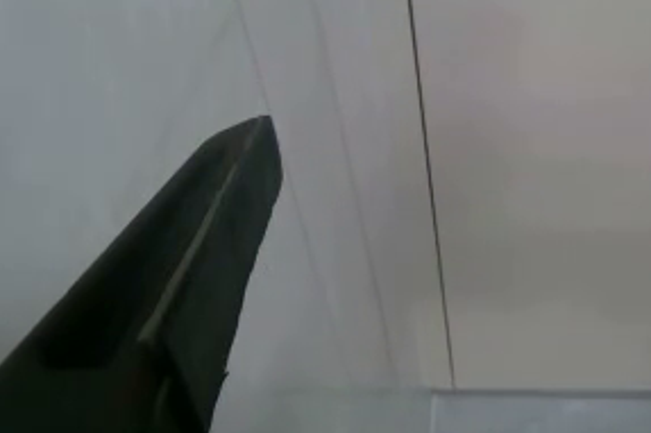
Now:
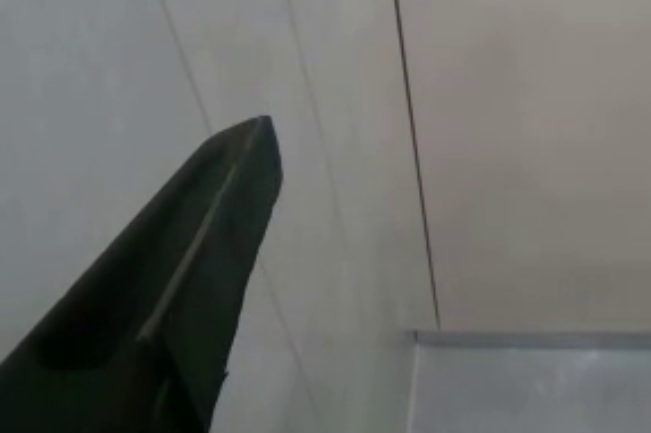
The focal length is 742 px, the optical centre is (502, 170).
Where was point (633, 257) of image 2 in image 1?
[607, 338]
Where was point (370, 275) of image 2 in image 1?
[404, 361]
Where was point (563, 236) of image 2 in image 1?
[551, 324]
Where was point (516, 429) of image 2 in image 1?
out of view
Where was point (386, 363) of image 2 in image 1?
[414, 422]
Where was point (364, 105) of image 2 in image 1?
[400, 239]
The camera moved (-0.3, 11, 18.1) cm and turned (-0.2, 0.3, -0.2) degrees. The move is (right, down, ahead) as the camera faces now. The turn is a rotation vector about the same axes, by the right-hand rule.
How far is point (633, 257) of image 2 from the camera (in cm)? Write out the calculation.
Match in image 1: (607, 338)
Lens distortion: small
Corrected for the turn = (607, 338) rotated by (0.2, -0.3, 0.2) degrees = (602, 336)
Shift in y = 336 − 257 = 79 px
Pixels from centre = 336 − 170 = 166 px
Depth = (focal length × move down − pixels from centre × move ahead) ÷ shift = (742 × 11 − 166 × 18.1) ÷ 79 = (8162 − 3004.6) ÷ 79 = 5157.4 ÷ 79 = 65.3 cm
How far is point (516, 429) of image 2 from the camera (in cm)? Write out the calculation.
Match in image 1: out of view, so can't triangulate
Depth ≈ 76.7 cm
